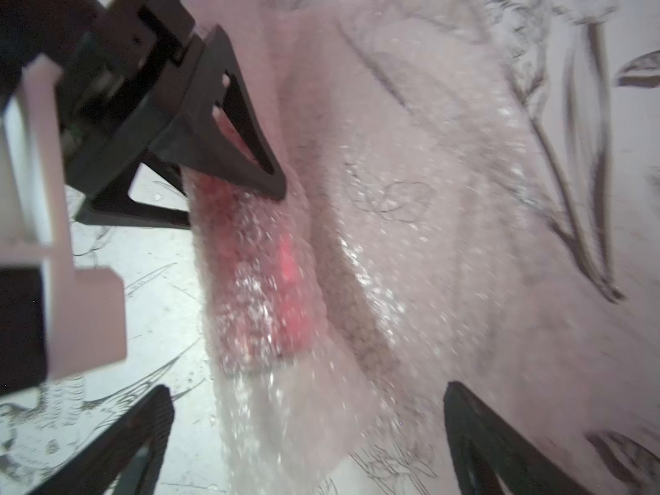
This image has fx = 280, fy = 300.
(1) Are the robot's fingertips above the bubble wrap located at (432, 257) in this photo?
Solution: No.
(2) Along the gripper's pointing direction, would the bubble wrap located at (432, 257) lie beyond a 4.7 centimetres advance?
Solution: yes
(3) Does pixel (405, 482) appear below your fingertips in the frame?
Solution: Yes.
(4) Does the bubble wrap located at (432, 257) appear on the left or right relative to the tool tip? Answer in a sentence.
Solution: To center on the bubble wrap located at (432, 257), the arm must translate right.
